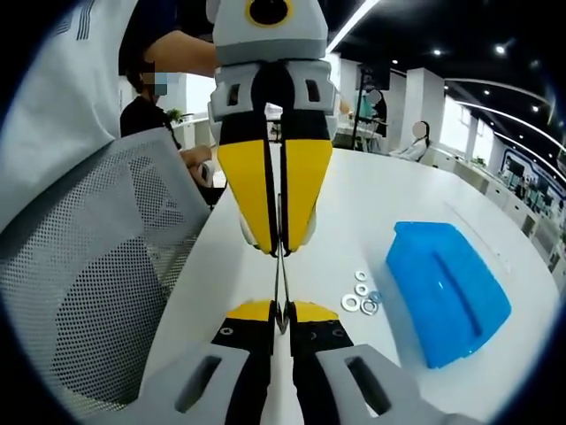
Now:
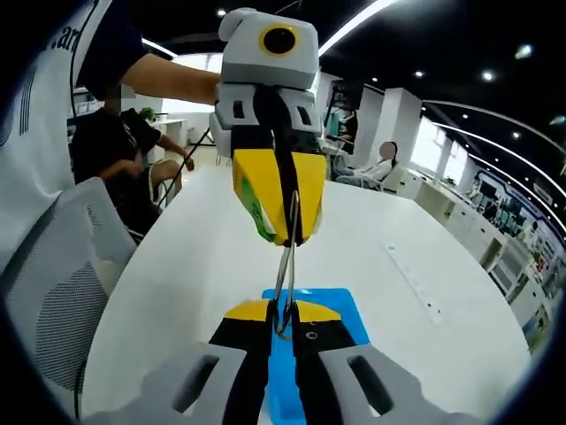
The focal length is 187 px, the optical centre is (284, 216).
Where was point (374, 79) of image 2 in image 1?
[394, 61]
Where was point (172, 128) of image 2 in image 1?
[200, 127]
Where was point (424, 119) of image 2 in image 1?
[447, 98]
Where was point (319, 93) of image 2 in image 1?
[344, 76]
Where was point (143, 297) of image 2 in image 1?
[235, 258]
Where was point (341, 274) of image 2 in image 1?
hidden
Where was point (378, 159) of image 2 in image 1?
[413, 140]
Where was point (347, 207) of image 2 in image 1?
[406, 175]
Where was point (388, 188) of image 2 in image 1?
hidden
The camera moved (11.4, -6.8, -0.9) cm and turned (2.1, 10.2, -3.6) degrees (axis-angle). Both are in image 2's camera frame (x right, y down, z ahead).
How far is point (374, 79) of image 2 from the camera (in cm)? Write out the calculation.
In image 1: (394, 61)
Lens distortion: too large to triangulate
Depth by eye ≈ 313.4 cm
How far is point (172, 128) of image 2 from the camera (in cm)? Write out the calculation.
In image 1: (200, 127)
Lens distortion: too large to triangulate
Depth by eye ≈ 313.8 cm
